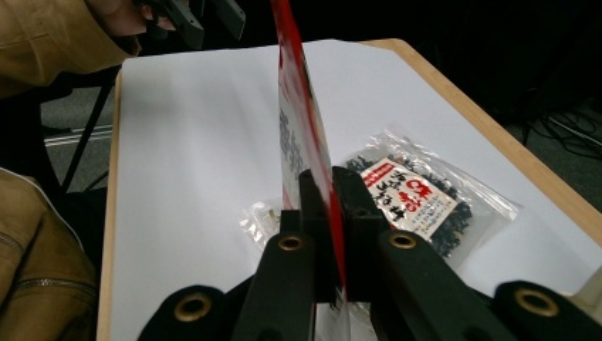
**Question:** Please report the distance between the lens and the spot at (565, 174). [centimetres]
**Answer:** 139.7 cm

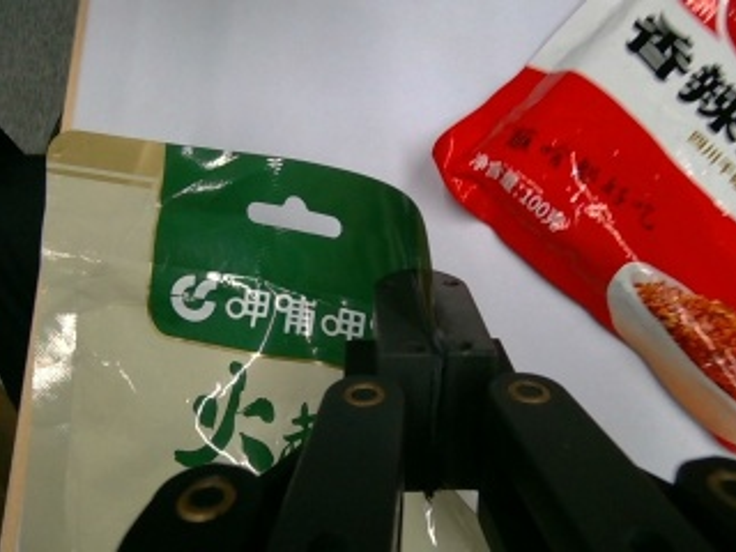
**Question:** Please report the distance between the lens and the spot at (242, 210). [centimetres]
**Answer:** 16.4 cm

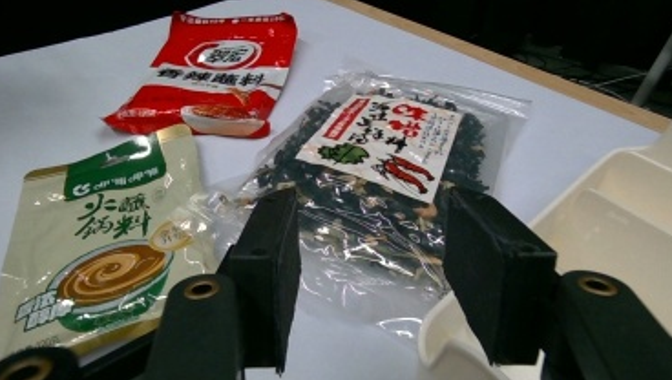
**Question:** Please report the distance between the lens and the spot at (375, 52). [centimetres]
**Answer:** 47.7 cm

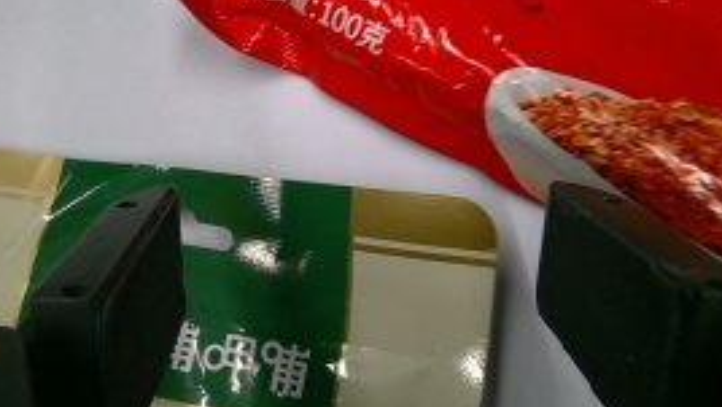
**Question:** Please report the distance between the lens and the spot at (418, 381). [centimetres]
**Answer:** 11.3 cm

